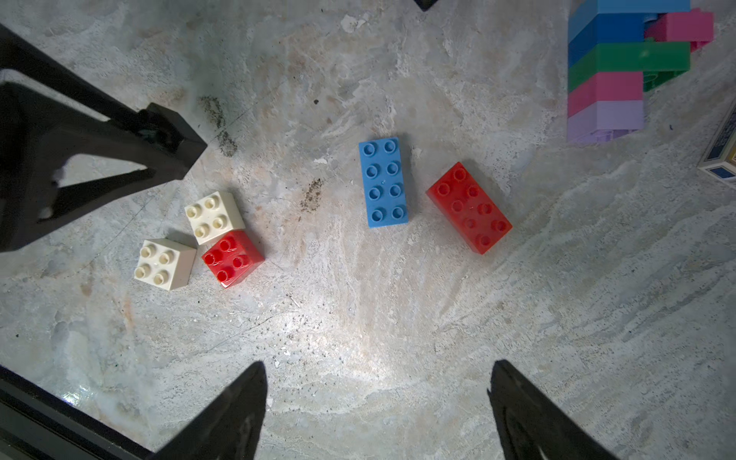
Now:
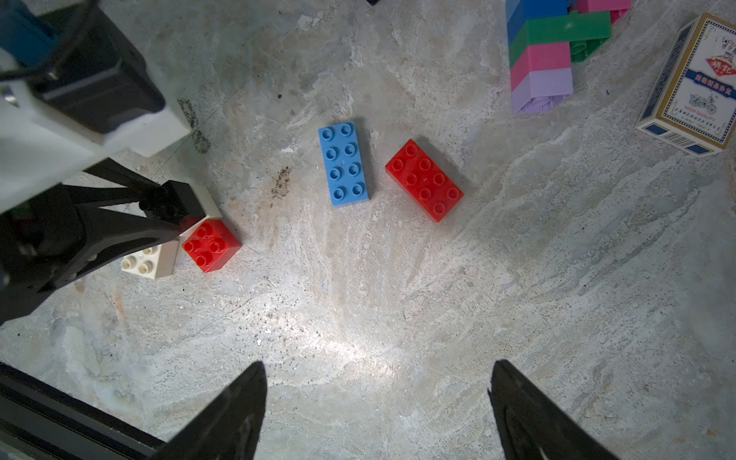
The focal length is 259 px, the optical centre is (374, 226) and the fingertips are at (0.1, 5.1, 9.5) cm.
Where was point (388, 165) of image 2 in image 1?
[433, 188]
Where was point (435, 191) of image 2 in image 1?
[482, 221]
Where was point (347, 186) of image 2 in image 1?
[386, 207]
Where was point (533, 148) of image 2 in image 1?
[586, 180]
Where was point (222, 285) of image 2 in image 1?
[240, 300]
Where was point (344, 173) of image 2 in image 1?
[384, 193]
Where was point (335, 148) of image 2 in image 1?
[377, 165]
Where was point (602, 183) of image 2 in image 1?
[657, 224]
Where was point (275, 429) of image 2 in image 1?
[288, 457]
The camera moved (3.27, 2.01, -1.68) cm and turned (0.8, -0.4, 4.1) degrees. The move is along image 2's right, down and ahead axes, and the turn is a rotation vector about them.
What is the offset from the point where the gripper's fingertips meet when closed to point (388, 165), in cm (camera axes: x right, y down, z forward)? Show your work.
In image 1: (433, 188)
Lens distortion: small
Without the rotation = (433, 188) rotated by (-0.8, 0.4, -4.1) degrees = (432, 187)
Parallax in x = 432 - 388 = 44 px
Pixels from centre = 432 - 374 = 58 px
Depth = (focal length × move right - pixels from centre × move ahead) / parallax = (259 × 3.27 - 58 × (-1.68)) / 44 = (846.93 - (-97.44)) / 44 = 944.37 / 44 = 21.5 cm
Right of the camera ≈ 1.2 cm
Down from the camera ≈ -4.8 cm
From the fingertips = (right, down, depth) - fingertips = (1.2, -4.8, 21.5) - (0.1, 5.1, 9.5) = (1.1, -9.9, 12.0) cm
Is that point where the fingertips would close? no
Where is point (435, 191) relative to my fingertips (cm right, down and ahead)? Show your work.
In image 1: (482, 221)
Lens distortion: small
Without the rotation = (482, 221) rotated by (-0.8, 0.4, -4.1) degrees = (484, 217)
Parallax in x = 484 - 435 = 49 px
Pixels from centre = 484 - 374 = 110 px
Depth = (focal length × move right - pixels from centre × move ahead) / parallax = (259 × 3.27 - 110 × (-1.68)) / 49 = (846.93 - (-184.8)) / 49 = 1031.73 / 49 = 21.1 cm
Right of the camera ≈ 4.9 cm
Down from the camera ≈ -2.6 cm
From the fingertips = (right, down, depth) - fingertips = (4.9, -2.6, 21.1) - (0.1, 5.1, 9.5) = (4.8, -7.7, 11.6) cm
Is that point where the fingertips would close? no
